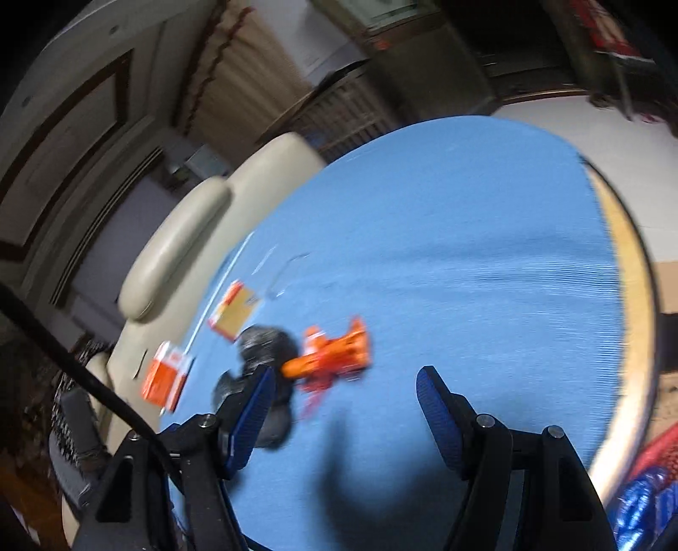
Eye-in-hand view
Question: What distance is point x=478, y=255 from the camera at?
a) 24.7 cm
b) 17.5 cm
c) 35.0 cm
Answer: b)

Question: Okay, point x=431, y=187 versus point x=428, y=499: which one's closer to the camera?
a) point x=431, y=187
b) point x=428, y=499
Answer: b)

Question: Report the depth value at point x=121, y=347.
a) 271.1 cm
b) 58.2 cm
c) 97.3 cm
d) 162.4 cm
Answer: b)

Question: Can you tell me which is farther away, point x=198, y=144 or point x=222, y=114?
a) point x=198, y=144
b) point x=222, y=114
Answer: a)

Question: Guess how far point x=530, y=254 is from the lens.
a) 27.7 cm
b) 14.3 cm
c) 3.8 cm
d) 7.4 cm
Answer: b)

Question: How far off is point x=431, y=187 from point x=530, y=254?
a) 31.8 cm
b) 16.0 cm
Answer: b)

